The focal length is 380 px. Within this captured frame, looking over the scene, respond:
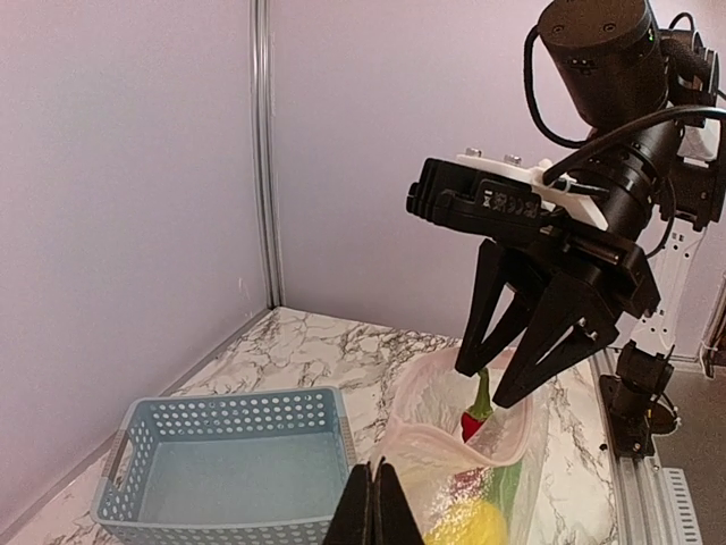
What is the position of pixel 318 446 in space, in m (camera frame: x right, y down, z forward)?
(-0.071, 0.231, 0.497)

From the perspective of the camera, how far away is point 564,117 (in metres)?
0.576

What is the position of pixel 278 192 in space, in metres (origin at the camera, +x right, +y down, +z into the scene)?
(-0.205, -0.198, 0.833)

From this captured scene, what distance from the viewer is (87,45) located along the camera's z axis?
1.200ft

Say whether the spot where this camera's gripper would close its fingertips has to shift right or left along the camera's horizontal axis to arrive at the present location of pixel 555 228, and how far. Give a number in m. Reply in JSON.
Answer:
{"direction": "right", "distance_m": 0.093}

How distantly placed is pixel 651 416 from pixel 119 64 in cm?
99.8

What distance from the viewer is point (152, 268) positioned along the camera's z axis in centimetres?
57.3

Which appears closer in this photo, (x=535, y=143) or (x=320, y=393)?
(x=320, y=393)

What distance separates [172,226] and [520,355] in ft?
2.002

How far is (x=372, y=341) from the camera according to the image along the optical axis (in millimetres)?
761

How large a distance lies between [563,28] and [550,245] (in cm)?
10.9

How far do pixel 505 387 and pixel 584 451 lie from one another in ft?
1.363

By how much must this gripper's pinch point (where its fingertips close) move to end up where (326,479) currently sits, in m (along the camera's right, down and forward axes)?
(-0.057, 0.201, 0.352)

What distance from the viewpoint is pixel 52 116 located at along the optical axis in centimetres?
35.1

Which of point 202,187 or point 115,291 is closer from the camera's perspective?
point 115,291

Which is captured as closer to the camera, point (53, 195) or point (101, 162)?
point (53, 195)

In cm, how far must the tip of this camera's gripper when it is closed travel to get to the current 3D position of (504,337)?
15.3

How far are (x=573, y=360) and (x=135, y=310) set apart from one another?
1.996ft

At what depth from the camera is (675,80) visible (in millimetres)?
155

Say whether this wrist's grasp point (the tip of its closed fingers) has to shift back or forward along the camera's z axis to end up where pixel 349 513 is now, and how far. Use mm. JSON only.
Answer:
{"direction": "back", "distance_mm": 25}

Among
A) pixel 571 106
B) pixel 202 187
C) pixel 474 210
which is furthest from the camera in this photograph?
pixel 202 187

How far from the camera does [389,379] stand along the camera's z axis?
64.8cm

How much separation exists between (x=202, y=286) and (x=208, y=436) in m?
0.309

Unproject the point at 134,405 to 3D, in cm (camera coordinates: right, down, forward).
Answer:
(-32.0, 17.0, 43.7)

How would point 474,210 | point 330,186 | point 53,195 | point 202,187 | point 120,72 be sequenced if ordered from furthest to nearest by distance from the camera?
point 330,186 → point 202,187 → point 120,72 → point 53,195 → point 474,210

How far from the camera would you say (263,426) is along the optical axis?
50.2 cm

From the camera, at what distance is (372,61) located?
25.81 inches
